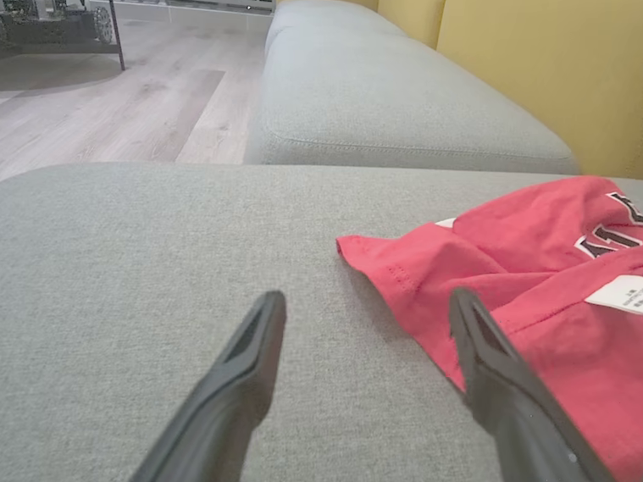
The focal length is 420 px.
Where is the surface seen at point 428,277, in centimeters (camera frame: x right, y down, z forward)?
(5.8, 2.0, 21.9)

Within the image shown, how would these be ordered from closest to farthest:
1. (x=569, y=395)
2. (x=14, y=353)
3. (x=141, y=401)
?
1. (x=569, y=395)
2. (x=141, y=401)
3. (x=14, y=353)

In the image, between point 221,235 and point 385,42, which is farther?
point 385,42

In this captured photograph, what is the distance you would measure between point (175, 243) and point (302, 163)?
351 mm

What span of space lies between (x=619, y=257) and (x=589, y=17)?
741mm

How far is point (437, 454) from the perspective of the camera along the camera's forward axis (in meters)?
0.178

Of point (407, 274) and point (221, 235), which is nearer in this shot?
point (407, 274)

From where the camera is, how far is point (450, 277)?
8.65 inches

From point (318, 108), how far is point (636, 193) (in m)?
0.461

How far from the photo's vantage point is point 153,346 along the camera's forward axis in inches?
8.81

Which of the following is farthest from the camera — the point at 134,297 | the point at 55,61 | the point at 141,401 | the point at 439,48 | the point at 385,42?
the point at 55,61

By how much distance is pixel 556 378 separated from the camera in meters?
0.178

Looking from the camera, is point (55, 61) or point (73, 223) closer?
point (73, 223)

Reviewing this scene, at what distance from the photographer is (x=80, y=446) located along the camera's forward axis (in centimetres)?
17.9

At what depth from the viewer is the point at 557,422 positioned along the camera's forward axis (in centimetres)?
6.1

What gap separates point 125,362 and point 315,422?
10.2 cm

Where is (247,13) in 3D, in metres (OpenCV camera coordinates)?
(-0.589, -1.861, 3.544)

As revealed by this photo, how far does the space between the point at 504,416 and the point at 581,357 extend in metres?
0.142

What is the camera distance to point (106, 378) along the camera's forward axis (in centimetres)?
20.8

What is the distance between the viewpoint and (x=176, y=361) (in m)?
0.215

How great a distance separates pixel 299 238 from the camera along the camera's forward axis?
1.017 feet

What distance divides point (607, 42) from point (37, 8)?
9.395 feet

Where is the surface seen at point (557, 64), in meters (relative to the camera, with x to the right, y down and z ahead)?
(0.478, -0.360, 0.808)
